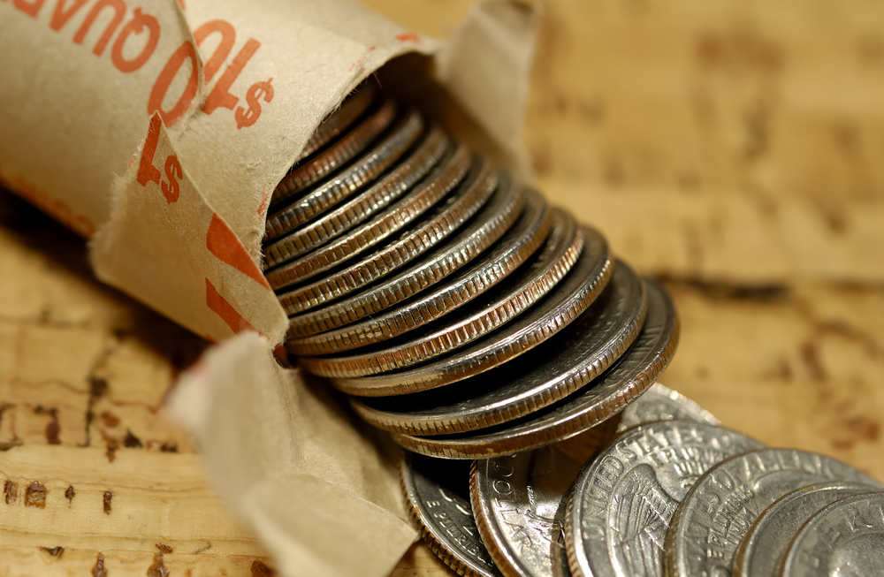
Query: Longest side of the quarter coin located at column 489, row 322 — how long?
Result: 0.023m
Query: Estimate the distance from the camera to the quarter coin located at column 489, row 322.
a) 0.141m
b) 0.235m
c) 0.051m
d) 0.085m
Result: d)
